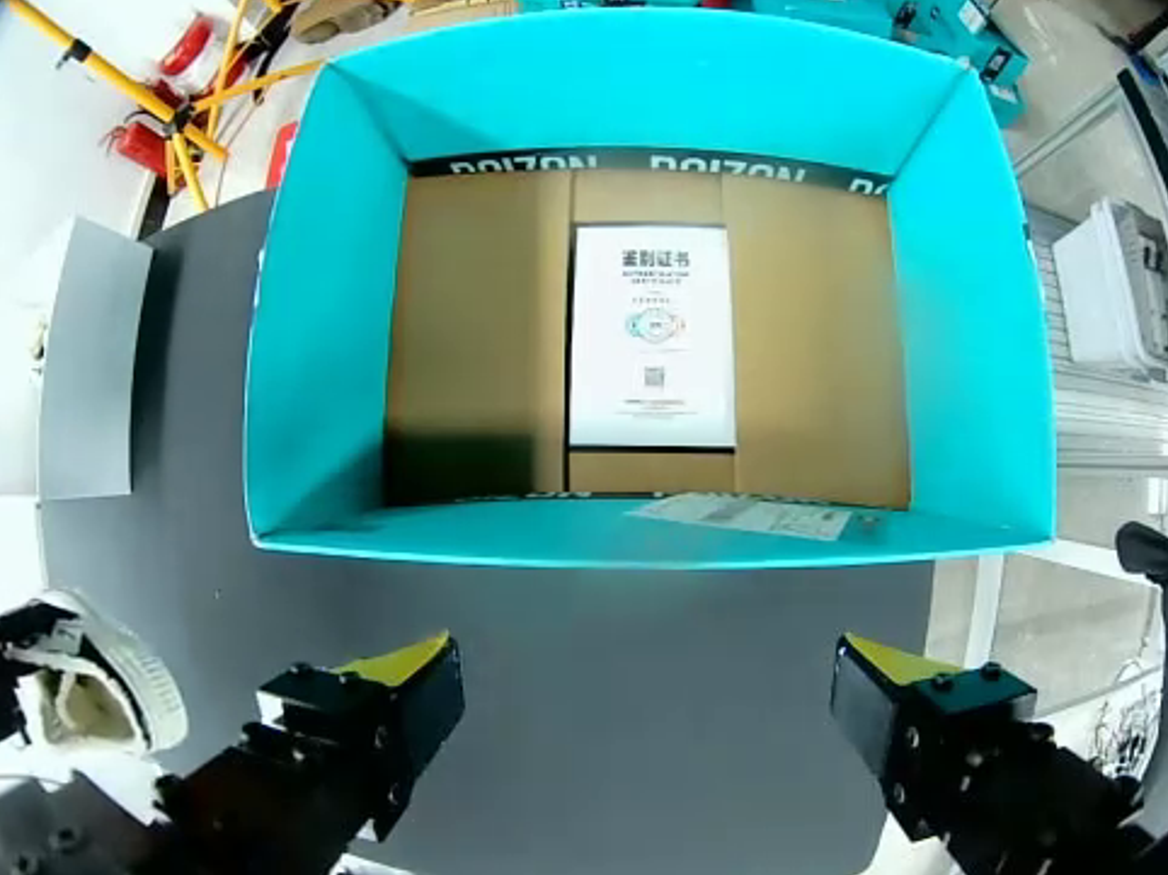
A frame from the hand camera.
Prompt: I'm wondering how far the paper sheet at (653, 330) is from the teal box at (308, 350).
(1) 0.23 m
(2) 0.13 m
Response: 1

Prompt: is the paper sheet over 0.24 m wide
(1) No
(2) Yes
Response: 1

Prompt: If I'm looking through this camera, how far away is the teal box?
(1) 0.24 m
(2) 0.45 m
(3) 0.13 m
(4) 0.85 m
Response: 1

